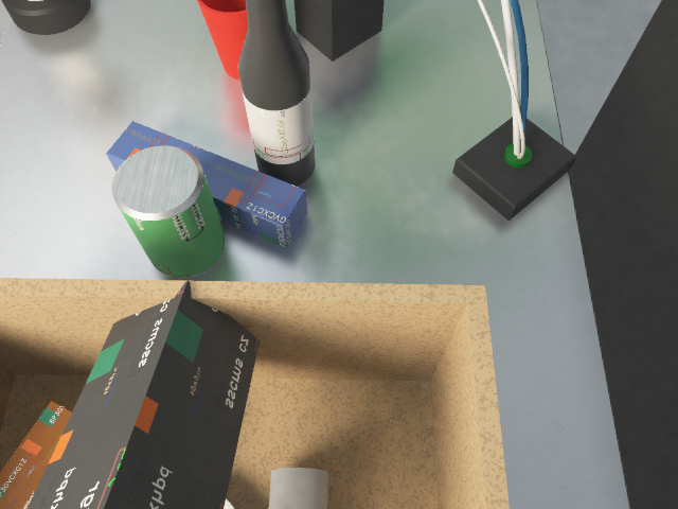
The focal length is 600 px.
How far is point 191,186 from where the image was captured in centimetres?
47.6

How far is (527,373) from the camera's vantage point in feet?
1.69

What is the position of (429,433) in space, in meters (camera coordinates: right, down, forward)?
(0.074, 0.147, 0.490)

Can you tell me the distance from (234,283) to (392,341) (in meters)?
0.13

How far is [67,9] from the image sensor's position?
69.4 centimetres

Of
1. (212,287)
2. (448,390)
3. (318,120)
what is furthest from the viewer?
(318,120)

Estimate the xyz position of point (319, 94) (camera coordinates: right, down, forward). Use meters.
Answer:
(-0.022, -0.179, 0.668)

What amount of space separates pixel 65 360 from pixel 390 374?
263mm

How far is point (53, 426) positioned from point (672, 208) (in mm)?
725

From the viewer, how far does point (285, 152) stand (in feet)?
1.83

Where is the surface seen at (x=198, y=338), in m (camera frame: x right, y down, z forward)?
(-0.083, 0.050, 0.354)

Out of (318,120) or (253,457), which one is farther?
(318,120)

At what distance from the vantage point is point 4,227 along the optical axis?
0.59 metres

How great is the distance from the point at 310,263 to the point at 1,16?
1781mm

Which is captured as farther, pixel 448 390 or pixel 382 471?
pixel 382 471

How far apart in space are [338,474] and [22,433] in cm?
26.1

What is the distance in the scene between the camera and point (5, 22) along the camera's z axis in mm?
1820

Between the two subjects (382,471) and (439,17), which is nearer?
(382,471)

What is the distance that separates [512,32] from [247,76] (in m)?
0.23

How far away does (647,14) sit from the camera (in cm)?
183.7

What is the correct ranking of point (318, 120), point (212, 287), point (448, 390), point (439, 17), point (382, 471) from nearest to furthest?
point (212, 287), point (448, 390), point (382, 471), point (318, 120), point (439, 17)

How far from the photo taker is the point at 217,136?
64.0cm

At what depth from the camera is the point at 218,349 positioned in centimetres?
36.5
